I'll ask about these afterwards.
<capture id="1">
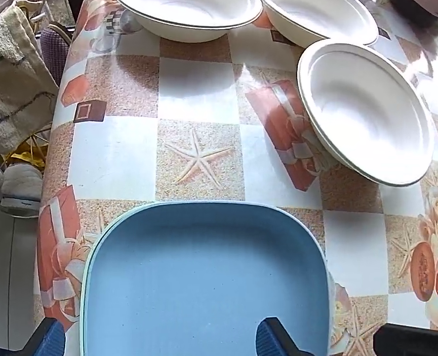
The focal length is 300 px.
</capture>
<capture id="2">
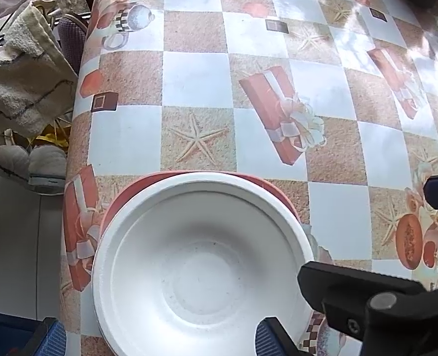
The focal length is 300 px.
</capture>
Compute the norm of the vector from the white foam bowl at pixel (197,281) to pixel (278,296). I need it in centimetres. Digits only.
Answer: 5.8
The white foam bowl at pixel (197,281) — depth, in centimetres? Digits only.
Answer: 20.3
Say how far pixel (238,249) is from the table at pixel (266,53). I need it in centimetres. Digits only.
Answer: 19.6
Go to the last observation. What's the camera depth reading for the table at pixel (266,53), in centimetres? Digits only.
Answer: 28.8
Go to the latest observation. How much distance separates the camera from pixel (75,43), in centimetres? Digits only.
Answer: 59.0
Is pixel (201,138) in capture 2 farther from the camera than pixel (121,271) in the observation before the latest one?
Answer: yep
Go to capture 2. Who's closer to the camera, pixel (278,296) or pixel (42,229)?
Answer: pixel (278,296)
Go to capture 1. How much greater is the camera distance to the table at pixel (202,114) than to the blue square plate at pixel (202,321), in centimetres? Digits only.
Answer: 6.2
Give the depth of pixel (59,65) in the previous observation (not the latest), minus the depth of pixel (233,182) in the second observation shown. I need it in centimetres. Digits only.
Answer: 36.6
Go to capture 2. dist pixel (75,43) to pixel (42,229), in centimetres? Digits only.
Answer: 50.4
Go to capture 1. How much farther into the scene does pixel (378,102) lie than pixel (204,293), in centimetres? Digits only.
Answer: 8.8
